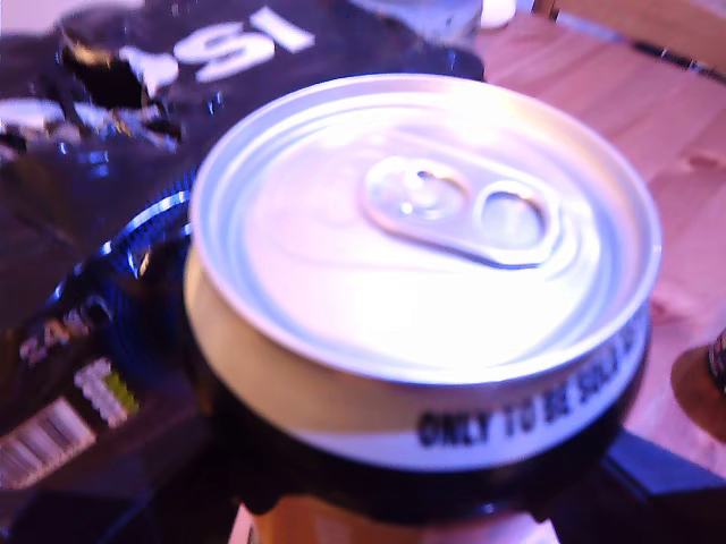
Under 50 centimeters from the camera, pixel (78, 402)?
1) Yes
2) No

1)

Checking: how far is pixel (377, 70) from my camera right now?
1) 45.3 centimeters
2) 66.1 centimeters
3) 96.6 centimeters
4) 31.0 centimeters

4)

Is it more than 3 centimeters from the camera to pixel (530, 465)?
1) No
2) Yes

2)

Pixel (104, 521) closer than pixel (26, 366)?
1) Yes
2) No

1)

